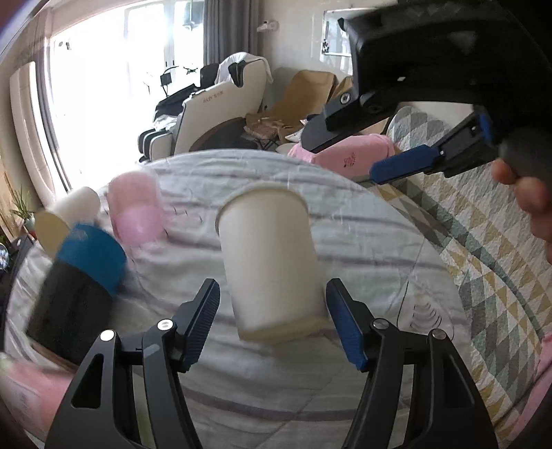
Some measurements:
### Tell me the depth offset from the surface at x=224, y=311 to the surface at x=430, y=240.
The surface at x=430, y=240 is farther by 55 cm.

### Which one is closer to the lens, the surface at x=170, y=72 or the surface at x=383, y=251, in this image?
The surface at x=383, y=251, by the look of it.

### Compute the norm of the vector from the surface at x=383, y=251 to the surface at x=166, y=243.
Best guess: 21 cm.

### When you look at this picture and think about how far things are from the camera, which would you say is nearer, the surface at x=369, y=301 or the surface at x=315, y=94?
The surface at x=369, y=301 is closest.

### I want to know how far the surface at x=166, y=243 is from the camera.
Estimated at 19 cm.

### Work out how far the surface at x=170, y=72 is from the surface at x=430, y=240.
About 233 cm apart.

